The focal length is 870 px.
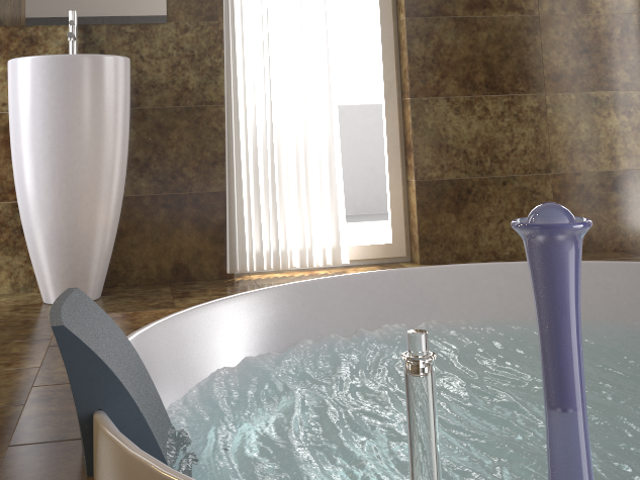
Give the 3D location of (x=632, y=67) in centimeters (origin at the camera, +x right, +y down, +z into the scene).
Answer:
(145, -79, 402)

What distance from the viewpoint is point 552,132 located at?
3974 mm

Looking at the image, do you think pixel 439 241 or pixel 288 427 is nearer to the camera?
pixel 288 427

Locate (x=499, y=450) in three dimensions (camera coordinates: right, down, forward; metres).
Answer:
(0.28, 0.32, 1.50)

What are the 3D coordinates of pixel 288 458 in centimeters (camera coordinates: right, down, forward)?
(-5, 33, 148)

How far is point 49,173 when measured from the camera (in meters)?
3.14

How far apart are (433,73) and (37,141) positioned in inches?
67.5

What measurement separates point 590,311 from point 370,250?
1.62 m

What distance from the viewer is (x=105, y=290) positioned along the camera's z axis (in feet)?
11.7

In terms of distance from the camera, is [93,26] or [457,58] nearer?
[93,26]

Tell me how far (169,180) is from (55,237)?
0.60 m

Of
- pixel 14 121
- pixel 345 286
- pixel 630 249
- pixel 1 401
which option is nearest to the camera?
pixel 1 401

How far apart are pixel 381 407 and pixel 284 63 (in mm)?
2200

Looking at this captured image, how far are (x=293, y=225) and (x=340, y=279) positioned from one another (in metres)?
1.40

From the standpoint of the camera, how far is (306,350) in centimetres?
216

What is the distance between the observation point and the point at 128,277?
3.65 metres

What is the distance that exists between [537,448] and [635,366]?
57 cm

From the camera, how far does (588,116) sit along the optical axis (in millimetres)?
4000

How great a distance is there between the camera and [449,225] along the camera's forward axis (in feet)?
12.8

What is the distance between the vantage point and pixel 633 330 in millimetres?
2273

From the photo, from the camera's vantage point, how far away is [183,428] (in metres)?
1.65

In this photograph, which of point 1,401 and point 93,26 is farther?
point 93,26

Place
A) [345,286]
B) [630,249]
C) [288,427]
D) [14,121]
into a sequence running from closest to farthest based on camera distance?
[288,427]
[345,286]
[14,121]
[630,249]
